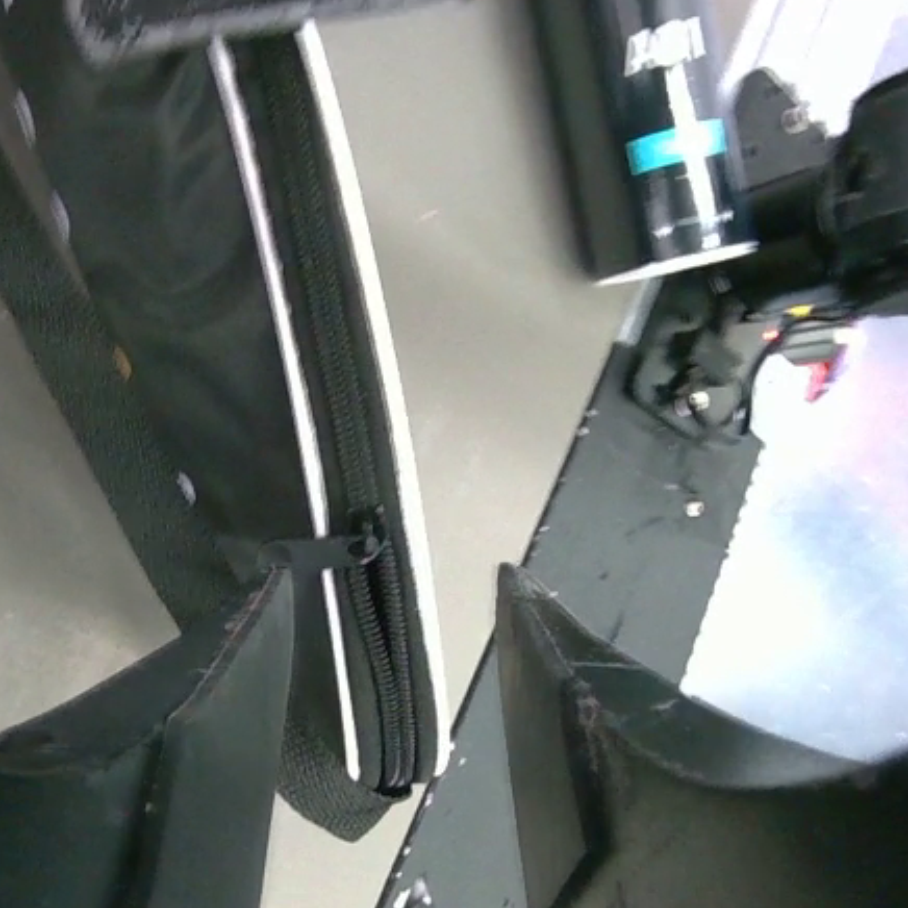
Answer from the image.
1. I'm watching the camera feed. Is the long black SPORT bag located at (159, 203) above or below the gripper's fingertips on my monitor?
Above
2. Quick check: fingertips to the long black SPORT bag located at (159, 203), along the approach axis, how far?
Approx. 0.082 m
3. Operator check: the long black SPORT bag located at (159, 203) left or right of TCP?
Left
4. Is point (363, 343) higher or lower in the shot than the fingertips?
Higher
